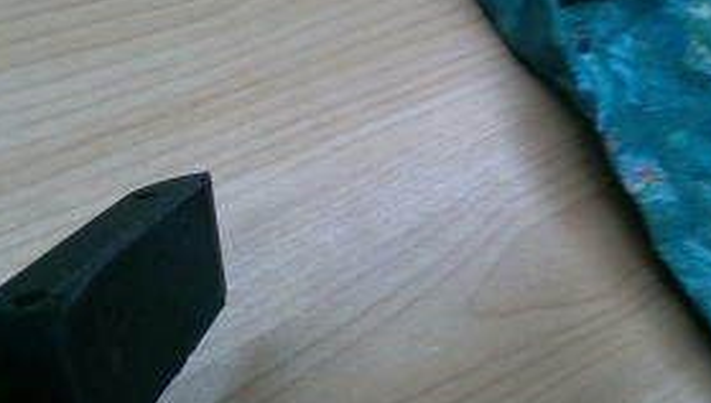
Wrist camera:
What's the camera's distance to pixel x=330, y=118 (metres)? ~0.144 m
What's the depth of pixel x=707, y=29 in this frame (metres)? ~0.158 m
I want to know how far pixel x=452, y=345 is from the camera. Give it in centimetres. ~11.4 cm
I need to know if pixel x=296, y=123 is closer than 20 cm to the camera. yes
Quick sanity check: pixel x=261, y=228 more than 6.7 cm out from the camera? yes
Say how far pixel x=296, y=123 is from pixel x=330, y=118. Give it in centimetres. ~0.8 cm
